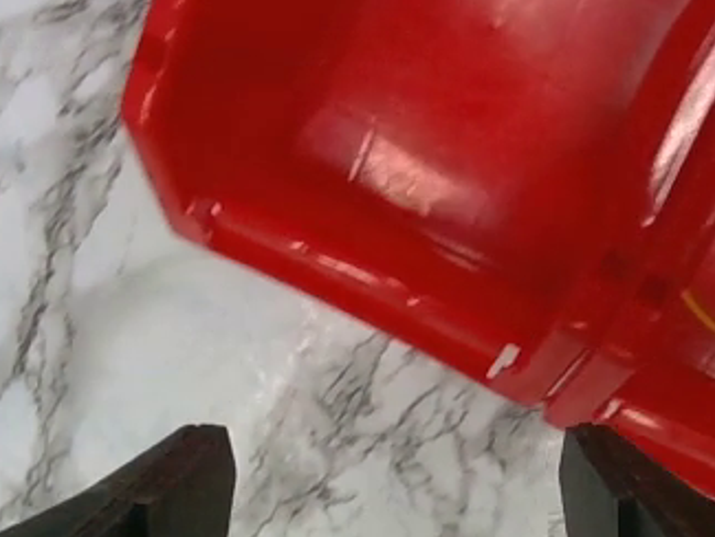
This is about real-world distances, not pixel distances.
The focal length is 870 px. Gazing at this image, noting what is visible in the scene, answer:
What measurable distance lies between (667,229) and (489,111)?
9.6 centimetres

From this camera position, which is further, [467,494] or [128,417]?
[128,417]

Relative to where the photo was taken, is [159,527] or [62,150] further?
[62,150]

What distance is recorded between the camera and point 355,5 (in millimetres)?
259

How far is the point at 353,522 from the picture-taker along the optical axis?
0.30 meters

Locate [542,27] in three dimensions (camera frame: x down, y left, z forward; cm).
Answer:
(-6.9, -5.3, 24.9)

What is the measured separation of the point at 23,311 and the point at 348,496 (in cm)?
13.6

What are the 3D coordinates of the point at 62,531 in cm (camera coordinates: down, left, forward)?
(2.9, 3.2, 9.6)

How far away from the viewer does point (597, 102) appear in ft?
0.81

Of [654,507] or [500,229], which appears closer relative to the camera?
[654,507]

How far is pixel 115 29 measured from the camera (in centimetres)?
29.1

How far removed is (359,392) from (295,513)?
2.14 inches

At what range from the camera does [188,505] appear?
4.87 inches

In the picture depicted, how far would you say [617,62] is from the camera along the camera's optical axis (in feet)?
0.80

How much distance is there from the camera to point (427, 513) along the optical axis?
0.29m

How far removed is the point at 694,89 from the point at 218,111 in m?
0.12

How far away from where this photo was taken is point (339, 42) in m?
0.26

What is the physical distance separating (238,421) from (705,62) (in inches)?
7.94

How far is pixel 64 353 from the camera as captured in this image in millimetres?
323

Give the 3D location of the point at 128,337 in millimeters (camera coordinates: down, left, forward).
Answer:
(25, 81, 313)

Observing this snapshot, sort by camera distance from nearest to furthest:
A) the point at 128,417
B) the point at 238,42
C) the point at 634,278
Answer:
1. the point at 634,278
2. the point at 238,42
3. the point at 128,417

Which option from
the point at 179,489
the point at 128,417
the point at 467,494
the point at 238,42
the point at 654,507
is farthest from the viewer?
the point at 128,417

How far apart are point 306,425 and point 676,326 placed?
0.421 ft
